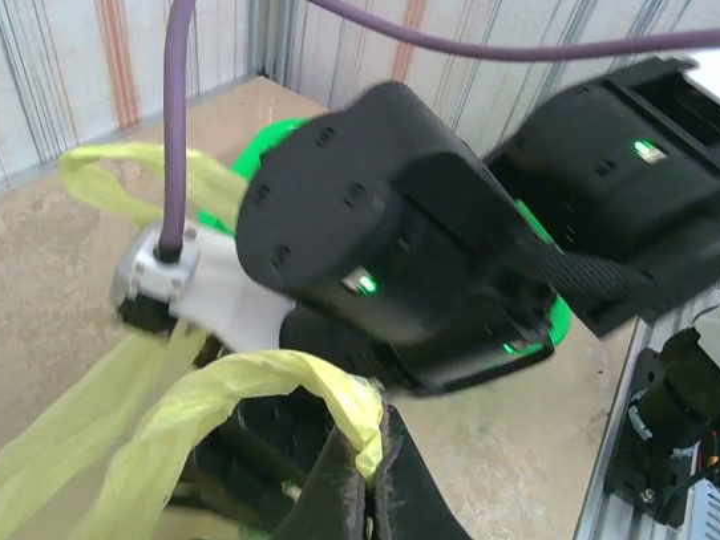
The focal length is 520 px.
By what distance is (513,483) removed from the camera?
0.478 m

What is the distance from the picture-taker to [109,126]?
739 mm

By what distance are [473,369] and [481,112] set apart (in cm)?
66.4

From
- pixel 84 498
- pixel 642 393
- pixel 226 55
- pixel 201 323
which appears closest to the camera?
pixel 201 323

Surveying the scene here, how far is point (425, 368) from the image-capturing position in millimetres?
206

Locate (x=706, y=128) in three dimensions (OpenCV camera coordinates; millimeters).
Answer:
(122, -50, 180)

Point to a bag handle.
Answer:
(253, 381)

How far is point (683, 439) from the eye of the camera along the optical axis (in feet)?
1.642

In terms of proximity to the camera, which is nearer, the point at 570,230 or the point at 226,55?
the point at 570,230

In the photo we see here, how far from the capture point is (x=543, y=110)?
0.200 m

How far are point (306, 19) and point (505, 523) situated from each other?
0.796m

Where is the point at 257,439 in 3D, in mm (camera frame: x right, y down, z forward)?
(-41, 67, 208)

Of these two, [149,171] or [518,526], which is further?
[149,171]

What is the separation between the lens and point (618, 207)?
0.169m

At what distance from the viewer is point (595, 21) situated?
0.644 meters

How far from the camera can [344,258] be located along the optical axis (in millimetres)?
136

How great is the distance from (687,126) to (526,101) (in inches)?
24.00

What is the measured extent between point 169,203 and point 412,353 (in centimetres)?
10.6
